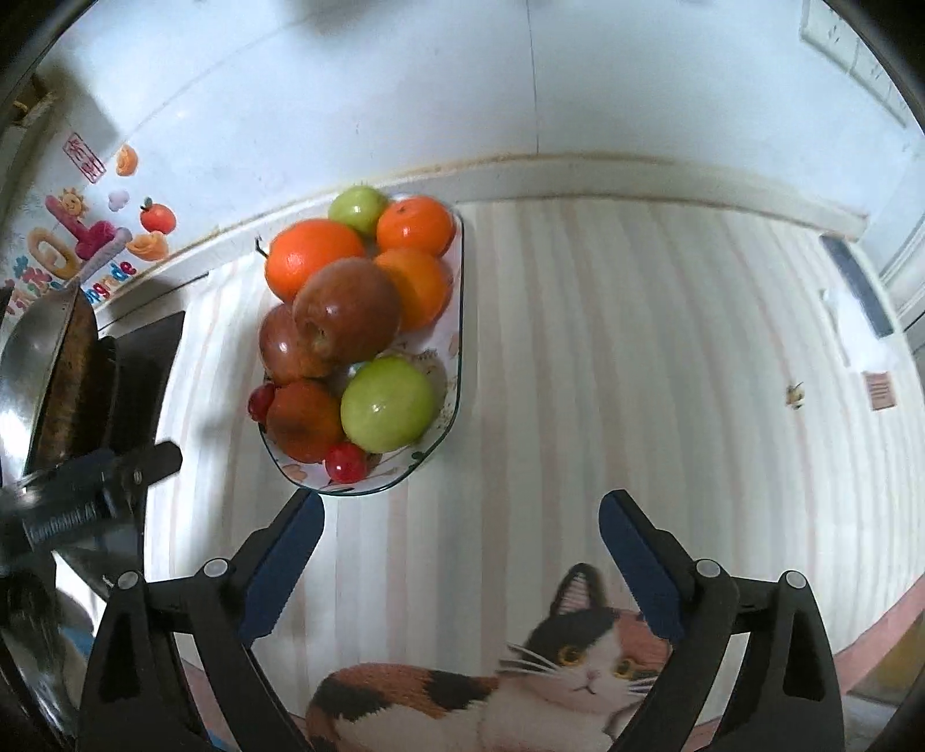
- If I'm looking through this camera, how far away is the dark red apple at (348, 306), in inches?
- 7.2 in.
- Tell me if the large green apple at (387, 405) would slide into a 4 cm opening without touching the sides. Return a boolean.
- false
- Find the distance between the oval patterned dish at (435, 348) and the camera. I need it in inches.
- 10.1 in from the camera.
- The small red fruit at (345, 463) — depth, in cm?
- Around 20.9 cm.
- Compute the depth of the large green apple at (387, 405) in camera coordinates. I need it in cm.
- It's roughly 19.9 cm from the lens.
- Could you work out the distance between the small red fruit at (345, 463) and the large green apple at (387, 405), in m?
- They're about 0.048 m apart.
